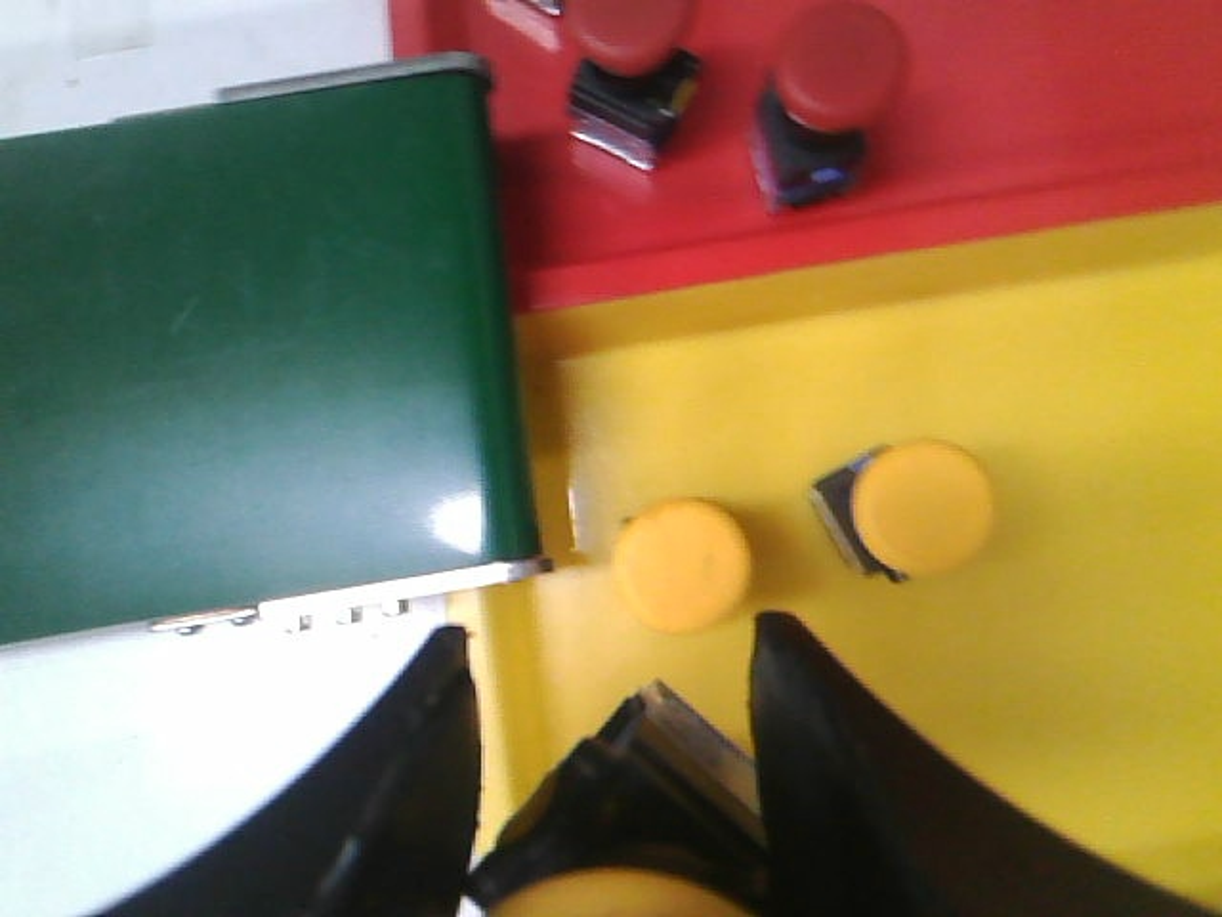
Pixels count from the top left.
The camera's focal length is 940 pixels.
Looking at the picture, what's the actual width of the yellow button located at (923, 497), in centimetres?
About 4 cm.

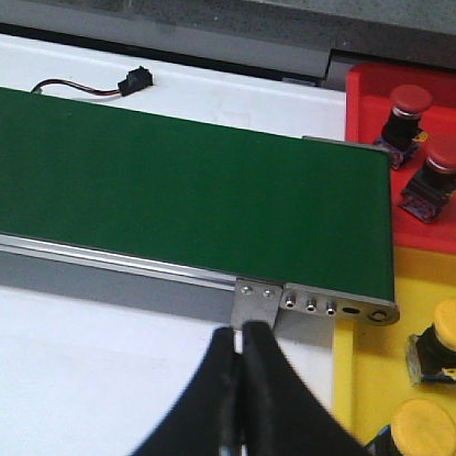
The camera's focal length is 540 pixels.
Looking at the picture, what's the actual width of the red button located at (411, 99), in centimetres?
About 4 cm.

